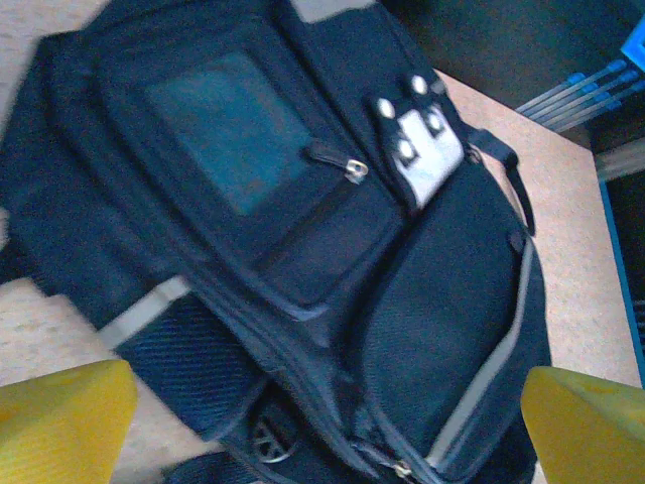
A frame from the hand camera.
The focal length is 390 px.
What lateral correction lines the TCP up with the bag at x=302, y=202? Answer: Close to 0.6 inches left.
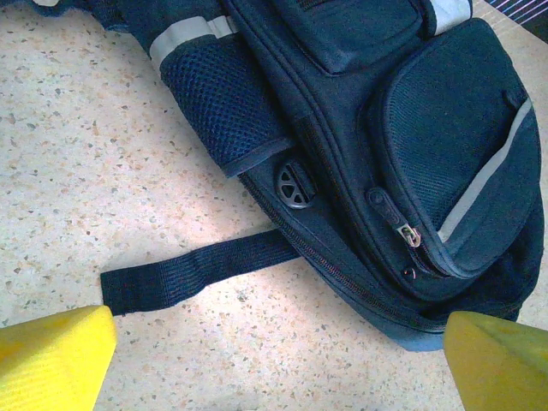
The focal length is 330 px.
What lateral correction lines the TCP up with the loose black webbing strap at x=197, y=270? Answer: Close to 2.0 inches left.
